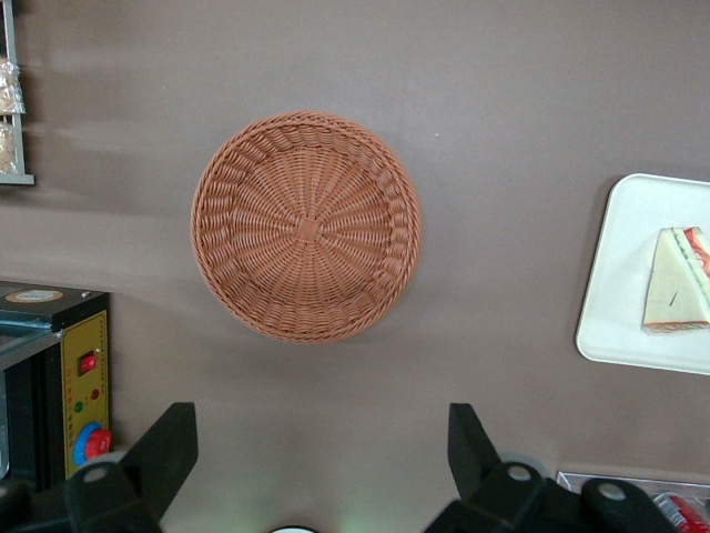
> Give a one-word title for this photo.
Tabletop
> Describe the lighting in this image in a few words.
Soft, fairly dim indoor lighting
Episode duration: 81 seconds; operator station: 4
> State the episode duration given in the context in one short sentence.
The episode duration is 81 seconds.
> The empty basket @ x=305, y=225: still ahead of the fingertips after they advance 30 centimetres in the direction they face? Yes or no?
Yes
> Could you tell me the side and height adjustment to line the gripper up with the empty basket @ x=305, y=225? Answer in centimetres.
6 centimetres to the left and 4 centimetres up, roughly.
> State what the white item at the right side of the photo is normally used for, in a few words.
Serving or holding food
